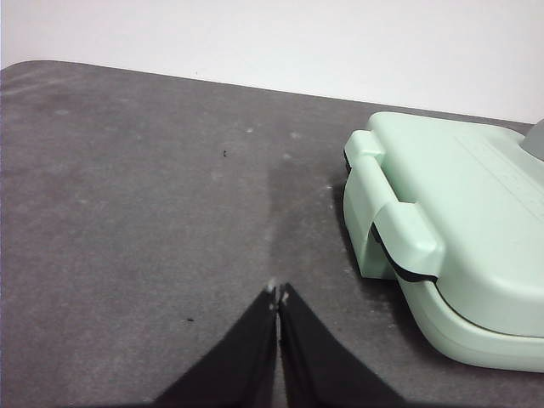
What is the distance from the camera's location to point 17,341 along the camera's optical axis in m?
0.223

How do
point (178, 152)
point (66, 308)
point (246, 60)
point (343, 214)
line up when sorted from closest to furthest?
point (66, 308) → point (343, 214) → point (178, 152) → point (246, 60)

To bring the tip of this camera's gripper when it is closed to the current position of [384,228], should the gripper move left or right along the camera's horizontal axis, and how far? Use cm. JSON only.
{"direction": "right", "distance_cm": 7.0}

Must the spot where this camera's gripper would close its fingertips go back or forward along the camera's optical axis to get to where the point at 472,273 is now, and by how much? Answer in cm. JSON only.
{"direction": "forward", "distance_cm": 8.9}

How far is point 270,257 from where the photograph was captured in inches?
12.49

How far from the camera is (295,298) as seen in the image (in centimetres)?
10.8

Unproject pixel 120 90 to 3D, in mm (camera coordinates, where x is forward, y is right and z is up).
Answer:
(589, -240, 173)

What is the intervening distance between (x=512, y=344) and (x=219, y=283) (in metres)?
0.188

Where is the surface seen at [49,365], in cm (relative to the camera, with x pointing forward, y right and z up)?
(21.5, -12.7, -8.9)

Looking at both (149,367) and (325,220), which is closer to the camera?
(149,367)

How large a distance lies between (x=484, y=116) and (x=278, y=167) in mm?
505

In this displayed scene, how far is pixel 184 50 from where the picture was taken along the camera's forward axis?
2.164 feet

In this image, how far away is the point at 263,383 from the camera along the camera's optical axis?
0.092 m

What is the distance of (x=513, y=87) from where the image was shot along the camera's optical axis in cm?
71.2

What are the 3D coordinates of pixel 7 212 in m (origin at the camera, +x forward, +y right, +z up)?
(0.315, -0.220, -0.007)

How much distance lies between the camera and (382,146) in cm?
34.0

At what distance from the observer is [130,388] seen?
211 mm

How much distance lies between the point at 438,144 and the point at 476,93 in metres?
0.468

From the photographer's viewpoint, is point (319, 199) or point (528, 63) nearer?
point (319, 199)

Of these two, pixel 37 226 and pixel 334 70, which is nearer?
pixel 37 226

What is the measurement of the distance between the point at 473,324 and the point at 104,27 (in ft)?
2.221

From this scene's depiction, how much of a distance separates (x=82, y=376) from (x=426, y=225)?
0.219 m

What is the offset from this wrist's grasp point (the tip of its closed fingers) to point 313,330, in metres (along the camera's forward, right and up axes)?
(-0.034, 0.007, 0.000)

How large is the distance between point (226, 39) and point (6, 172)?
41.6 cm

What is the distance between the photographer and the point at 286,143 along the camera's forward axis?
20.22 inches

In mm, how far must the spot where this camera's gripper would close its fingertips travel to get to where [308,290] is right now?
174

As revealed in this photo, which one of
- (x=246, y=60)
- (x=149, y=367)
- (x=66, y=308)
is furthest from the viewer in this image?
(x=246, y=60)
